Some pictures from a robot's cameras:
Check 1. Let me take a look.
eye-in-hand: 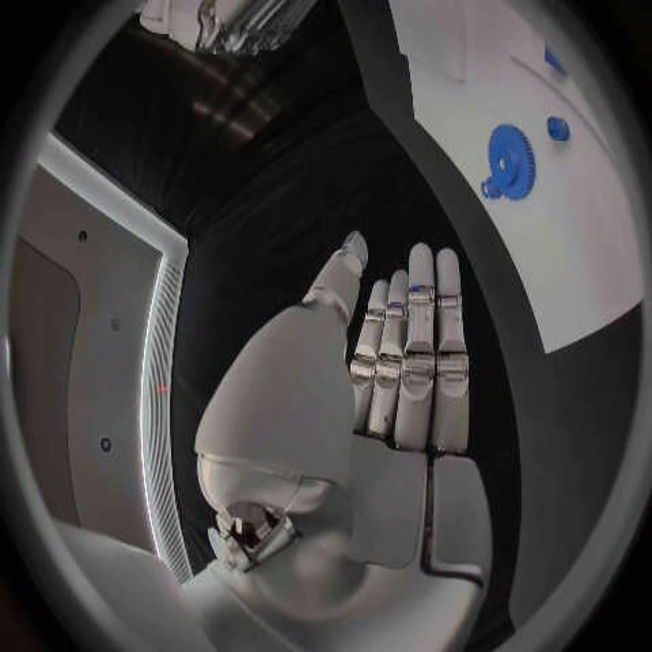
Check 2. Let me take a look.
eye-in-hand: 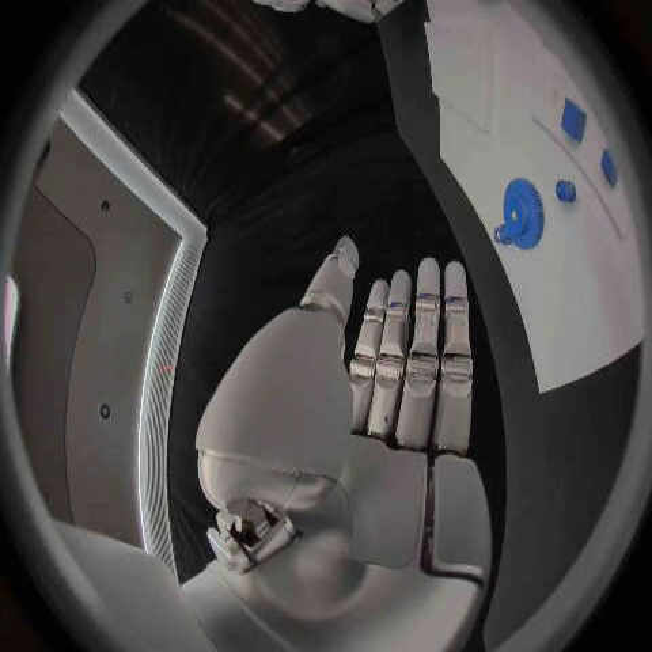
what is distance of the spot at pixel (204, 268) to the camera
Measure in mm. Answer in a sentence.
Along the camera's viewing axis, the spot at pixel (204, 268) is 1395 mm out.

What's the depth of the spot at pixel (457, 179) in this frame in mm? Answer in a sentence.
The distance from the camera to the spot at pixel (457, 179) comes out to 262 mm.

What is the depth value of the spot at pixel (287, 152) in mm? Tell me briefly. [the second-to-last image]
The depth of the spot at pixel (287, 152) is 1052 mm.

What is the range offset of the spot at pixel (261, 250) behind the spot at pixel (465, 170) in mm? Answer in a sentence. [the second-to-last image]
The range offset of the spot at pixel (261, 250) beyond the spot at pixel (465, 170) is 753 mm.

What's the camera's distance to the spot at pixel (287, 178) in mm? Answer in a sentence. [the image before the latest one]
The spot at pixel (287, 178) appears at a camera distance of 988 mm.

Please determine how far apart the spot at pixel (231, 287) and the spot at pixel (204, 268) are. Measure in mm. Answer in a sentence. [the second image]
Measured in 3D, the distance from the spot at pixel (231, 287) to the spot at pixel (204, 268) is 572 mm.

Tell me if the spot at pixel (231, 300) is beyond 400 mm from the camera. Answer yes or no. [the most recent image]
yes

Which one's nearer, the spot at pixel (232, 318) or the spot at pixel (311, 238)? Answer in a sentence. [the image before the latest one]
Comparing the spot at pixel (232, 318) with the spot at pixel (311, 238), the nearer to the camera is the spot at pixel (311, 238).

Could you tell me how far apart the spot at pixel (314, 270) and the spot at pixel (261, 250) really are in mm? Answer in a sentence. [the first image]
The spot at pixel (314, 270) and the spot at pixel (261, 250) are 381 mm apart.

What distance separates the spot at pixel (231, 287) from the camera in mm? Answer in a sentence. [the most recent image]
By my estimate, the spot at pixel (231, 287) is 1117 mm from the camera.

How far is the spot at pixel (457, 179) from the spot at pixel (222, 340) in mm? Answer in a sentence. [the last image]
Measured in 3D, the distance from the spot at pixel (457, 179) to the spot at pixel (222, 340) is 1212 mm.

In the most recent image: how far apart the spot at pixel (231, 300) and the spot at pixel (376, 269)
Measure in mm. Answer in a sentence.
The spot at pixel (231, 300) and the spot at pixel (376, 269) sit about 884 mm from each other.

